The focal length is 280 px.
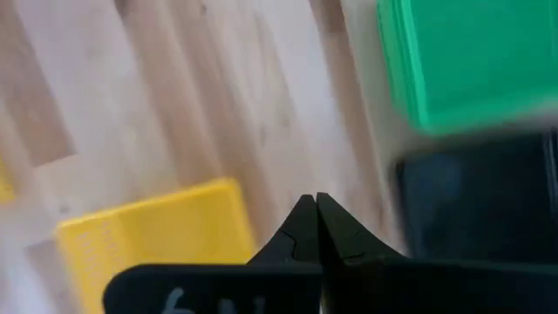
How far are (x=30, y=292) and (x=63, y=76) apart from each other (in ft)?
0.76

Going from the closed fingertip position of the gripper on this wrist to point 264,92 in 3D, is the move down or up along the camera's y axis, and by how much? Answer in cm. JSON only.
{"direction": "up", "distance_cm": 8.1}

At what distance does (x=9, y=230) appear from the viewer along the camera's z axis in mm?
288

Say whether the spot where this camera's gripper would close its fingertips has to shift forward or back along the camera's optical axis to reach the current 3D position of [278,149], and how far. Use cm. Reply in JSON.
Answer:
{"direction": "forward", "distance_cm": 17.4}

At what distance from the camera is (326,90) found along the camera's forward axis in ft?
0.91

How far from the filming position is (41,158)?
278 mm

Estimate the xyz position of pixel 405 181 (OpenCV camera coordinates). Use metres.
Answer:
(0.110, 0.022, 0.255)

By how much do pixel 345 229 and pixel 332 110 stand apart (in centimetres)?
21.7

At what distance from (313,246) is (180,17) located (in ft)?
0.88

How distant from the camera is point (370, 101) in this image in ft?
0.88

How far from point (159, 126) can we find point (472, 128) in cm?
28.9

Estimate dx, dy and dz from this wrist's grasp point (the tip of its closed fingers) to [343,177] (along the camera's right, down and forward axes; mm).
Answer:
(50, 2, 181)

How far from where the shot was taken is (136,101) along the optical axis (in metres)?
0.27

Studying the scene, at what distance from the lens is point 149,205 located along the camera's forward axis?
0.28 meters

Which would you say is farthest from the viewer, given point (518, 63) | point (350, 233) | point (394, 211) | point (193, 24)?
point (394, 211)

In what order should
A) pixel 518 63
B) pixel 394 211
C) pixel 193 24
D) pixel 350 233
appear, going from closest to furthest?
pixel 350 233, pixel 518 63, pixel 193 24, pixel 394 211

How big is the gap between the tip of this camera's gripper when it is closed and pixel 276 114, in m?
0.18

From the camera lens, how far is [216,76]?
0.889ft

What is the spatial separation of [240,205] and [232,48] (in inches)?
6.07

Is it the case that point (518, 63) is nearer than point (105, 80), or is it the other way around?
point (518, 63)

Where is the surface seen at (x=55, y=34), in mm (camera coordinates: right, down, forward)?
(-213, -115, 261)

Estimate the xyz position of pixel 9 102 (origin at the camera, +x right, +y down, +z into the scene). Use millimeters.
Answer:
(-263, -53, 269)

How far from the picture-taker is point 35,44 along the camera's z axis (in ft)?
0.86

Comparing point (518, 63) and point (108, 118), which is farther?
point (108, 118)

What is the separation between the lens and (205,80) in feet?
0.89

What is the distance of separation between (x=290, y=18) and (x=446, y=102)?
157 mm

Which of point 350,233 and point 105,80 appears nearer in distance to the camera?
point 350,233
